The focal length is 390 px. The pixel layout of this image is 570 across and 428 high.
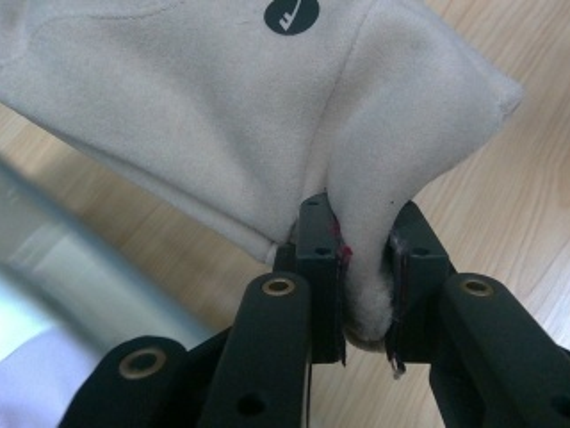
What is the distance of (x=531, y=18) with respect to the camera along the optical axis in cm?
25.4

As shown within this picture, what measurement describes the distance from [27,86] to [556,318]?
234 millimetres

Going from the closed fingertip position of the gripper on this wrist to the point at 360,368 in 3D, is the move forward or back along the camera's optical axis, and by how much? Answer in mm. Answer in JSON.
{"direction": "forward", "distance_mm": 80}

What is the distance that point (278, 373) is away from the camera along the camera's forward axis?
5.3 centimetres

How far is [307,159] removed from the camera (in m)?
0.110

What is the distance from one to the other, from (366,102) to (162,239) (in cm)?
19.6

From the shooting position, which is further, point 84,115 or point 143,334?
point 143,334

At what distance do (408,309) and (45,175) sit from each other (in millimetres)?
322

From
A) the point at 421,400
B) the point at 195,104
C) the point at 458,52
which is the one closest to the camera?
the point at 458,52

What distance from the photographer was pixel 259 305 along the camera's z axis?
0.068 m

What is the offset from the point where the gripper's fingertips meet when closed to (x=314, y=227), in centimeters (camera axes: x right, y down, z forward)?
(-1.3, -0.4, -2.2)

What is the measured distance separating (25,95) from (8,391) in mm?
121

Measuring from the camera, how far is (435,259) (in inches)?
2.94

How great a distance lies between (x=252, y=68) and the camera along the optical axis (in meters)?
0.107

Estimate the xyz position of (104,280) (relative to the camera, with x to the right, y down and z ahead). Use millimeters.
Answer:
(-113, 42, 253)

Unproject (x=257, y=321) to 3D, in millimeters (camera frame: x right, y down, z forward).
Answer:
(-4, 18, 64)

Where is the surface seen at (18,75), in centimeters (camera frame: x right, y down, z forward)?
(-8.1, -4.2, 12.6)

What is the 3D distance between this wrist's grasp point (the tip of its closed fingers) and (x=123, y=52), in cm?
8.8

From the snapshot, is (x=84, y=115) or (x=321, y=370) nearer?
(x=84, y=115)

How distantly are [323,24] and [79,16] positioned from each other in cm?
7.5

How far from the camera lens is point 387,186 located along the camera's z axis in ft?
0.293

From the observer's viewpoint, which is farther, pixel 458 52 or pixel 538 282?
pixel 538 282

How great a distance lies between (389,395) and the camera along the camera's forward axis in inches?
7.23

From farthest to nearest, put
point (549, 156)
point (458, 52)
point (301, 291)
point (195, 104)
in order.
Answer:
1. point (549, 156)
2. point (195, 104)
3. point (458, 52)
4. point (301, 291)

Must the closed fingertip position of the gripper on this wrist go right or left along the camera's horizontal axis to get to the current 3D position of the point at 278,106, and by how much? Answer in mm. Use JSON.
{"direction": "left", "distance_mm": 21}

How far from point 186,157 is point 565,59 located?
25.4 cm

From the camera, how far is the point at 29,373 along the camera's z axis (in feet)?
0.556
